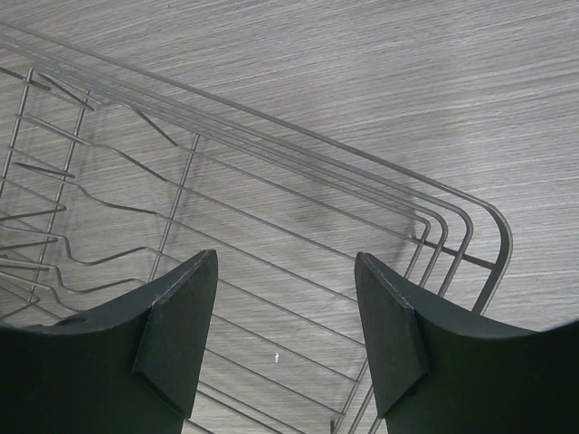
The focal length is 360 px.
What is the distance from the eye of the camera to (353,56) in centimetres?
27.6

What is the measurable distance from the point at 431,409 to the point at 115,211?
32.3cm

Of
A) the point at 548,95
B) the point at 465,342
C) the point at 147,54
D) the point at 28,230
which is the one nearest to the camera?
the point at 465,342

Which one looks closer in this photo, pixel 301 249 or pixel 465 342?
pixel 465 342

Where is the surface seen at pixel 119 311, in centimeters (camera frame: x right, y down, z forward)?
(-3.9, 2.2, 8.1)

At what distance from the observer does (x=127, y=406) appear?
71mm

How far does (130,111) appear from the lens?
0.316 metres

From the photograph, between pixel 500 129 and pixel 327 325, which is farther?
pixel 327 325

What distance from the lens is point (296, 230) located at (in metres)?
0.296

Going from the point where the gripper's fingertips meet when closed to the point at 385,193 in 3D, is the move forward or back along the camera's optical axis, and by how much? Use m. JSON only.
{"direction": "forward", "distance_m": 0.129}

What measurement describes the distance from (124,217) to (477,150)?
1.000 feet

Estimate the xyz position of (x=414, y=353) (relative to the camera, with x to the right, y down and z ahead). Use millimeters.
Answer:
(27, 30, 78)

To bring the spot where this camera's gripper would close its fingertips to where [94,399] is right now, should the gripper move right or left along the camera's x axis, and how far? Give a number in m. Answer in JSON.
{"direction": "left", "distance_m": 0.032}

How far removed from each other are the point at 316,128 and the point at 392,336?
0.217 metres

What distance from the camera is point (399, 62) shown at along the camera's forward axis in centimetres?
27.0

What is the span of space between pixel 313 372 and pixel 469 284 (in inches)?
5.84

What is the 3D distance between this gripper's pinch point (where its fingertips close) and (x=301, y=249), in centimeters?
14.8

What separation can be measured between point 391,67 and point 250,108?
0.380ft

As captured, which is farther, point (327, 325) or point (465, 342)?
point (327, 325)

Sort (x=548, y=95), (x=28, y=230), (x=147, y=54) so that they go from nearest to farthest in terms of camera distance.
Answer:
(x=548, y=95) → (x=147, y=54) → (x=28, y=230)

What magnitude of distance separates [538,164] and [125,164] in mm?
339

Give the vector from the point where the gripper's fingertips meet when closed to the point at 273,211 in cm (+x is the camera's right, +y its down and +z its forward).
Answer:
(-1.2, -2.3, 14.9)

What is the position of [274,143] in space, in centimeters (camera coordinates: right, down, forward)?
(-1.4, -6.1, 29.3)

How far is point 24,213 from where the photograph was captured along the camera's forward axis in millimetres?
347

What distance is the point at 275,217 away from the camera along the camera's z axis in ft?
0.980

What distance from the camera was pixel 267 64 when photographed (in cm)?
28.9

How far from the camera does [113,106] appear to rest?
0.318 metres
